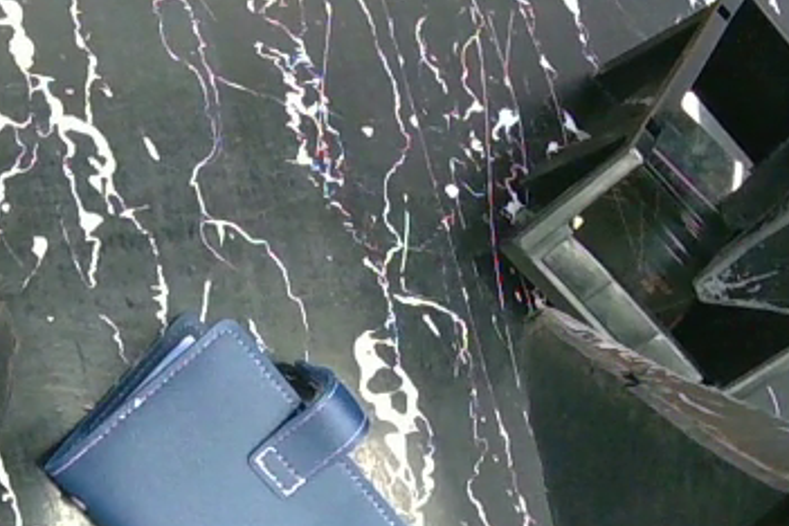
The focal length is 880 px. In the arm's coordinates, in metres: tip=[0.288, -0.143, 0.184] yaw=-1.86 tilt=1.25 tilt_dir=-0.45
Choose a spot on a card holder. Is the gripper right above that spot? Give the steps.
Card holder: at (212, 464)
Where the gripper would land: (48, 425)
Error right in the picture ≈ 0.050 m
Error up in the picture ≈ -0.012 m
Picture right, in the arm's axes = (cos(yaw), sin(yaw)) = (cos(-1.86), sin(-1.86)) = (-0.285, -0.958)
Picture up, in the arm's axes = (-sin(yaw), cos(yaw)) = (0.958, -0.285)
Move = error right × picture right + error up × picture up = 0.050 × (-0.285, -0.958) + (-0.012) × (0.958, -0.285) = (-0.026, -0.044) m
Target = tip + move = (0.288, -0.143) + (-0.026, -0.044) = (0.262, -0.187) m
Distance to move = √((-0.026)² + (-0.044)²) = 0.051 m
Lined up (within 0.02 m)? 0.051 ≥ 0.02, so no
